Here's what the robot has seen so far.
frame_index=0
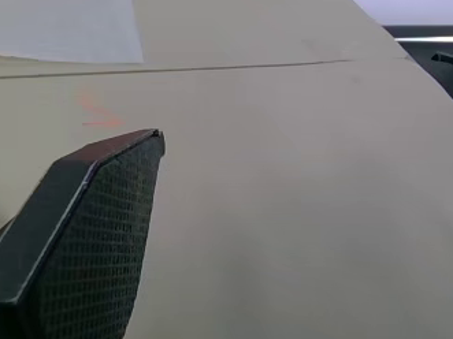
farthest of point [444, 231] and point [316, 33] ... point [316, 33]
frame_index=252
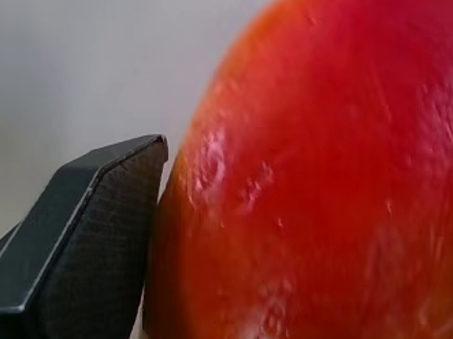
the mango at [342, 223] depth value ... 7 cm
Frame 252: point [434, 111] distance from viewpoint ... 7 cm
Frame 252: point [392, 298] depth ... 7 cm
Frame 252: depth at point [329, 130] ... 7 cm
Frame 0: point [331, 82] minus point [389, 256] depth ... 11 cm
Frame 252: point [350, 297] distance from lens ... 7 cm
